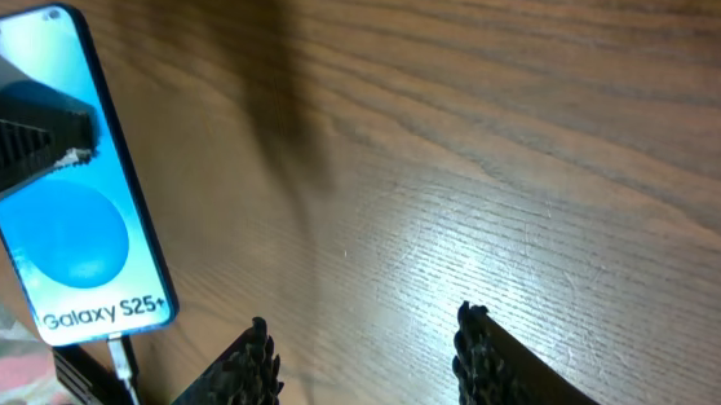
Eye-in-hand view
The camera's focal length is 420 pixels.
Along the camera's viewing axis, the phone at (73, 221) is 20.0 cm out.
The lateral correction needed for the phone at (73, 221) is to the left.
